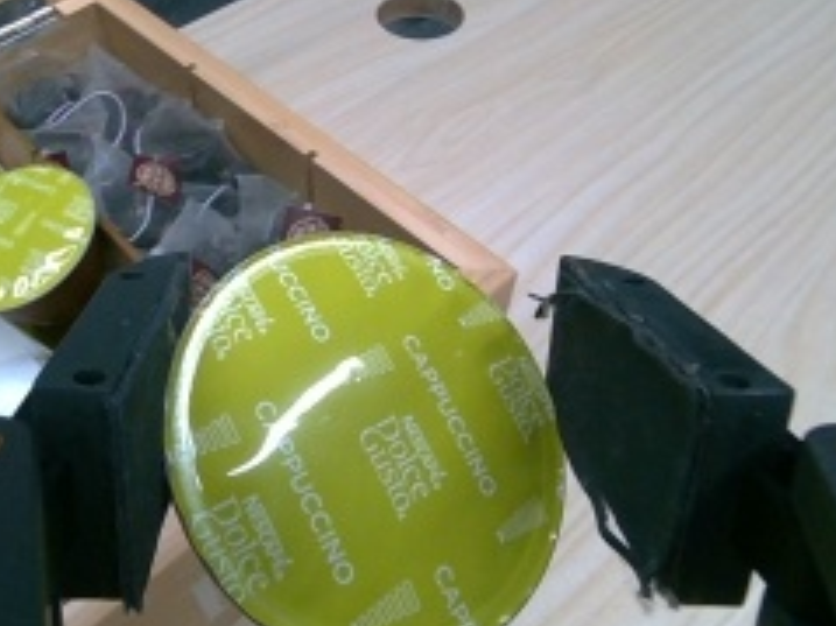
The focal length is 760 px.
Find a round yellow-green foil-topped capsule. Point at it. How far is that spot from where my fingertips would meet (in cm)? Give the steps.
Where the fingertips would meet: pixel (372, 327), depth ≈ 11.4 cm
Round yellow-green foil-topped capsule: pixel (365, 459), depth ≈ 7.9 cm
Ahead = object depth − fingertip depth = 7.9 − 11.4 = -3.5 cm
Right of the fingertips ≈ -0.4 cm
Down from the fingertips ≈ 1.1 cm
Total distance = √(ahead² + right² + down²) = √((-3.5)² + (-0.4)² + 1.1²) = 3.7 cm
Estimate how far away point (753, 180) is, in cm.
34.4
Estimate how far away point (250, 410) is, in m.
0.08
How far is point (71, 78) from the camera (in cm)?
32.2
